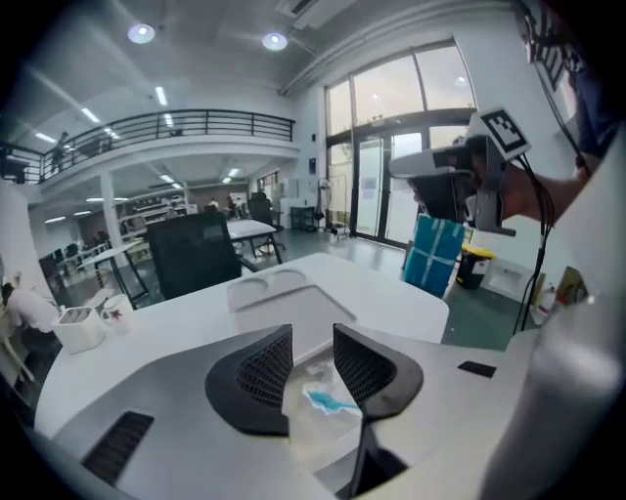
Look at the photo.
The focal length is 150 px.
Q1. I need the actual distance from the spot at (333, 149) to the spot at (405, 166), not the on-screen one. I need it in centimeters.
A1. approx. 422.3 centimeters

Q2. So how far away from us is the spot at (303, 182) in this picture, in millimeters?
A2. approx. 4172 millimeters

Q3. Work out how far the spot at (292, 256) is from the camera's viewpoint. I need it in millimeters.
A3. approx. 2647 millimeters

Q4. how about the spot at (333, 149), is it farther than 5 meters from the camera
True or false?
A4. false

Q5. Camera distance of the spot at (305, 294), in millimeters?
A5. approx. 298 millimeters

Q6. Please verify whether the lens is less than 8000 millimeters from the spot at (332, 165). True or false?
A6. true

